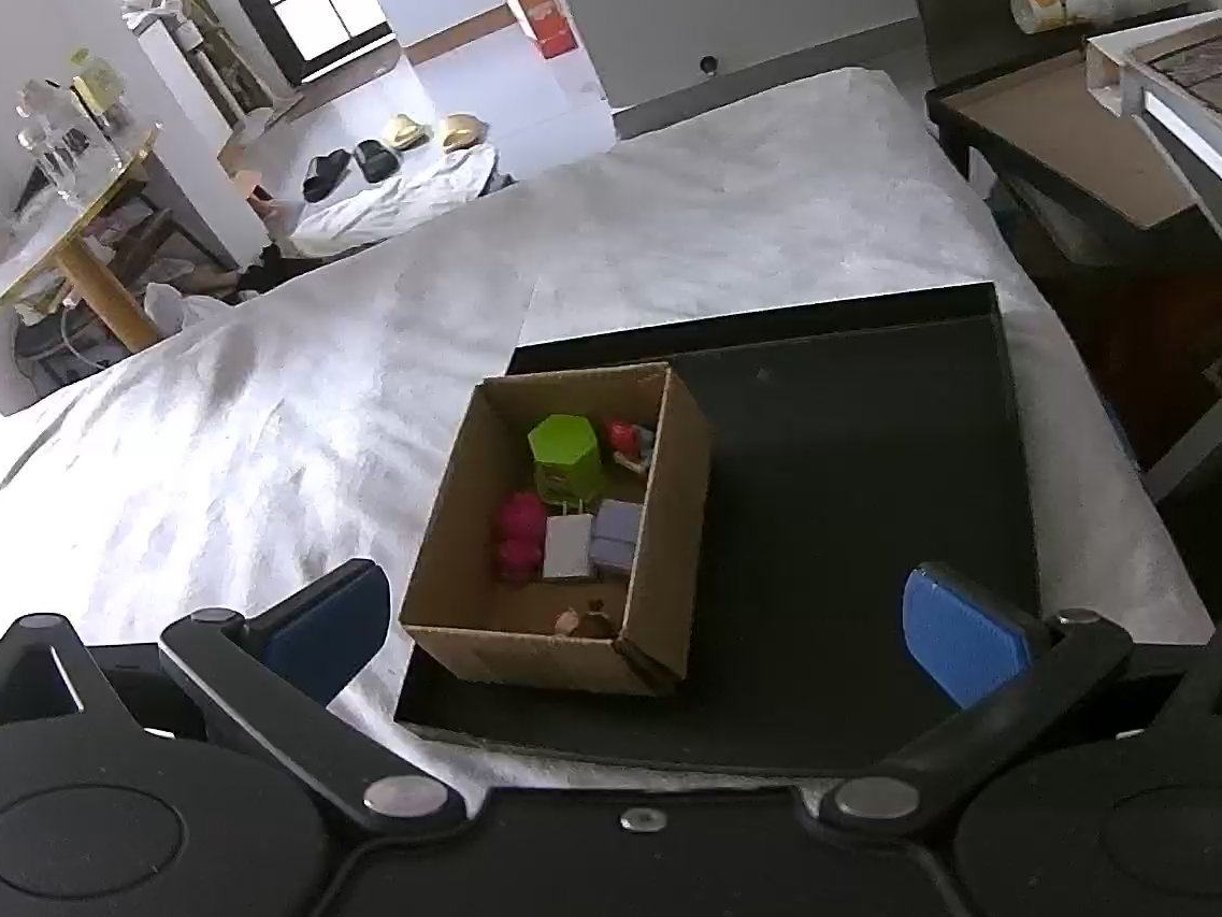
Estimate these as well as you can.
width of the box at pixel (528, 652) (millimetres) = 175
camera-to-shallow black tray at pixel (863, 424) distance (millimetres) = 546
